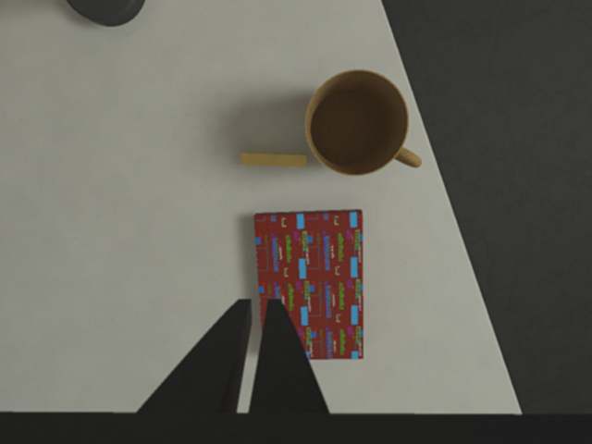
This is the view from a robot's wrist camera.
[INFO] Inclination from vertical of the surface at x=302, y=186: 90°
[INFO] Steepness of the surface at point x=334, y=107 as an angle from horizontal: 0°
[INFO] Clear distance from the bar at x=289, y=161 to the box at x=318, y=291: 5.3 cm
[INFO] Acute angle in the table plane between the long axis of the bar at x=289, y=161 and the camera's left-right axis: 2°
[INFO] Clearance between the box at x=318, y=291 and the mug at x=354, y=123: 5.1 cm
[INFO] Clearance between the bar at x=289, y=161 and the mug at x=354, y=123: 1.1 cm
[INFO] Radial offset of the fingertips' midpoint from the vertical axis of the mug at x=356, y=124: 8.4 cm
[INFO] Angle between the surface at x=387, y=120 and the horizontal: 86°
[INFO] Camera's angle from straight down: 12°
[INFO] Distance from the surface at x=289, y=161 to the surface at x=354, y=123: 8.6 cm
